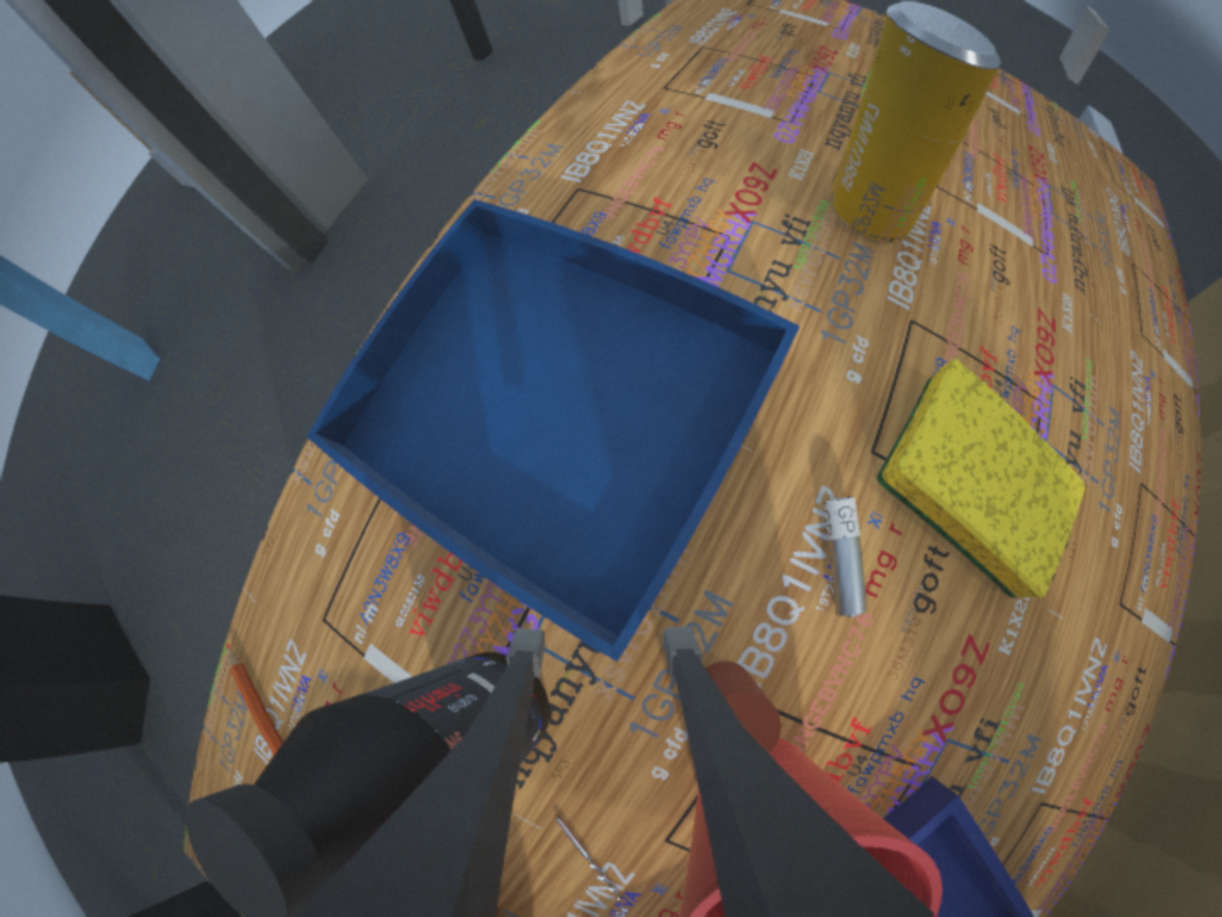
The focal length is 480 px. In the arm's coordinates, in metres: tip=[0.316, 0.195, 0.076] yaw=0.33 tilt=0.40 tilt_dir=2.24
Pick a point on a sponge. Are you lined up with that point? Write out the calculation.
Sponge: at (985, 481)
Going straight down, the gripper lands at: (619, 623)
Error right in the image ≈ 0.165 m
Error up in the image ≈ 0.048 m
Image right, in the arm's axes = (cos(yaw), sin(yaw)) = (cos(0.33), sin(0.33)) = (0.946, 0.324)
Image up, in the arm's axes = (-sin(yaw), cos(yaw)) = (-0.324, 0.946)
Move = error right × image right + error up × image up = 0.165 × (0.946, 0.324) + 0.048 × (-0.324, 0.946) = (0.141, 0.099) m
New position = tip + move = (0.316, 0.195) + (0.141, 0.099) = (0.457, 0.294) m
Distance to move = √(0.141² + 0.099²) = 0.172 m
Lined up (within 0.02 m)? 0.172 ≥ 0.02, so no
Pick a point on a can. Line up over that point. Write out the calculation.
Can: at (910, 118)
Going straight down, the gripper lands at: (619, 623)
Error right in the image ≈ 0.141 m
Error up in the image ≈ 0.196 m
Image right, in the arm's axes = (cos(yaw), sin(yaw)) = (cos(0.33), sin(0.33)) = (0.946, 0.324)
Image up, in the arm's axes = (-sin(yaw), cos(yaw)) = (-0.324, 0.946)
Move = error right × image right + error up × image up = 0.141 × (0.946, 0.324) + 0.196 × (-0.324, 0.946) = (0.070, 0.231) m
New position = tip + move = (0.316, 0.195) + (0.070, 0.231) = (0.386, 0.426) m
Distance to move = √(0.070² + 0.231²) = 0.241 m
Already lined up (within 0.02 m)? 0.241 ≥ 0.02, so no
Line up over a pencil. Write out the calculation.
Pencil: at (253, 702)
Going straight down, the gripper lands at: (619, 623)
Error right in the image ≈ -0.216 m
Error up in the image ≈ -0.067 m
Image right, in the arm's axes = (cos(yaw), sin(yaw)) = (cos(0.33), sin(0.33)) = (0.946, 0.324)
Image up, in the arm's axes = (-sin(yaw), cos(yaw)) = (-0.324, 0.946)
Move = error right × image right + error up × image up = -0.216 × (0.946, 0.324) + (-0.067) × (-0.324, 0.946) = (-0.183, -0.133) m
New position = tip + move = (0.316, 0.195) + (-0.183, -0.133) = (0.133, 0.062) m
Distance to move = √((-0.183)² + (-0.133)²) = 0.226 m
Already lined up (within 0.02 m)? 0.226 ≥ 0.02, so no
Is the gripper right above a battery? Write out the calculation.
Battery: at (846, 557)
Going straight down, the gripper lands at: (619, 623)
Error right in the image ≈ 0.097 m
Error up in the image ≈ 0.023 m
Image right, in the arm's axes = (cos(yaw), sin(yaw)) = (cos(0.33), sin(0.33)) = (0.946, 0.324)
Image up, in the arm's axes = (-sin(yaw), cos(yaw)) = (-0.324, 0.946)
Move = error right × image right + error up × image up = 0.097 × (0.946, 0.324) + 0.023 × (-0.324, 0.946) = (0.084, 0.053) m
New position = tip + move = (0.316, 0.195) + (0.084, 0.053) = (0.400, 0.248) m
Distance to move = √(0.084² + 0.053²) = 0.099 m
Lined up (within 0.02 m)? 0.099 ≥ 0.02, so no
